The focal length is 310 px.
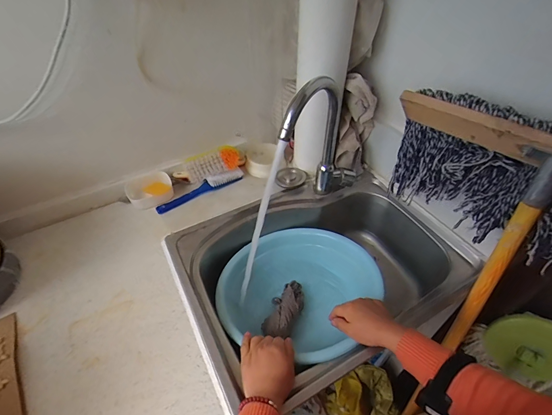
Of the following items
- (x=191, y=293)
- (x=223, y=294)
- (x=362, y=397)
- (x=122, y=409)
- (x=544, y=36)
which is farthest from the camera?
(x=362, y=397)

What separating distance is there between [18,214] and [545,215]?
99.8 cm

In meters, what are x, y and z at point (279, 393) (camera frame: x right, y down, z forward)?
(0.004, 0.271, 0.453)

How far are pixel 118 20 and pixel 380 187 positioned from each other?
0.676m

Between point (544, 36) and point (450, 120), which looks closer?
point (544, 36)

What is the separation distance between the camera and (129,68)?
0.636 m

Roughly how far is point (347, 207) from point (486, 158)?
402 mm

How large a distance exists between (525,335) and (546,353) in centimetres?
4.6

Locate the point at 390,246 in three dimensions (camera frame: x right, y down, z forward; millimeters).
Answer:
(307, 103, 830)

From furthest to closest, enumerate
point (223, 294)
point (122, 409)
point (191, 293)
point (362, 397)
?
point (362, 397) → point (223, 294) → point (191, 293) → point (122, 409)

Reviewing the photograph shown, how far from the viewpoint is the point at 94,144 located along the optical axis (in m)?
0.723

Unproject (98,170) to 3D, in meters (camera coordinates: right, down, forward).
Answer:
(-0.430, -0.089, 0.753)

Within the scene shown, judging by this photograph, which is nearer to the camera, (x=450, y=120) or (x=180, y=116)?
(x=450, y=120)

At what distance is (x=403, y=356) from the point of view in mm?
463

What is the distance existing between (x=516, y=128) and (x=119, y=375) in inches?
27.25

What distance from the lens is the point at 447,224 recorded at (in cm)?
69.3

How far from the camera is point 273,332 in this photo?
64.8 centimetres

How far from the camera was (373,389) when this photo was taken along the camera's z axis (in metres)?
1.123

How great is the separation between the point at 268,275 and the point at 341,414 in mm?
654

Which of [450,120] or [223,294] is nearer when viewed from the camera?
[450,120]

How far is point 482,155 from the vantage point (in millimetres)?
489

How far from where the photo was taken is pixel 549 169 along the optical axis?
0.413 m

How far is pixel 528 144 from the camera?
41.3cm
